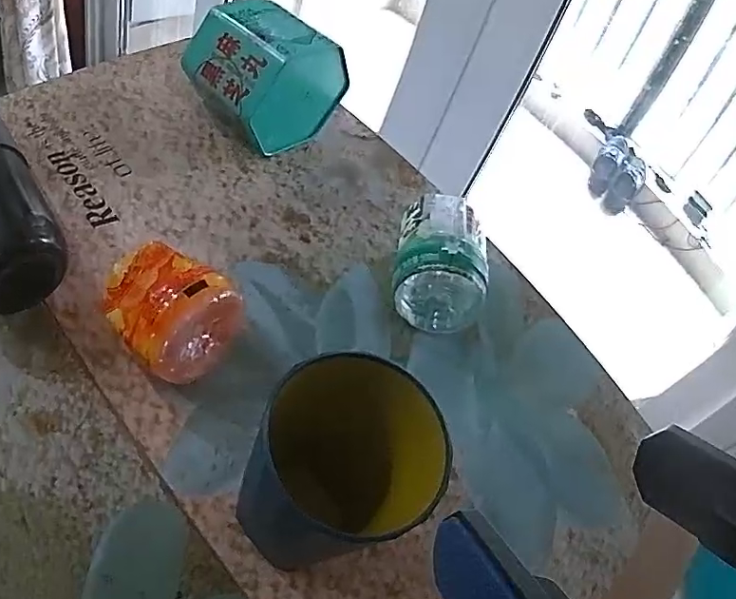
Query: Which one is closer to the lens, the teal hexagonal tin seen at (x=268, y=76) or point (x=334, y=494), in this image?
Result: point (x=334, y=494)
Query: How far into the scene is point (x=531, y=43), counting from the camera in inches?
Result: 27.1
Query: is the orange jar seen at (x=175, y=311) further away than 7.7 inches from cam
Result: yes
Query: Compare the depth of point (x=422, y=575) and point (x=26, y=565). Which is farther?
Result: point (x=422, y=575)
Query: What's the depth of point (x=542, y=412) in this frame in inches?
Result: 16.0
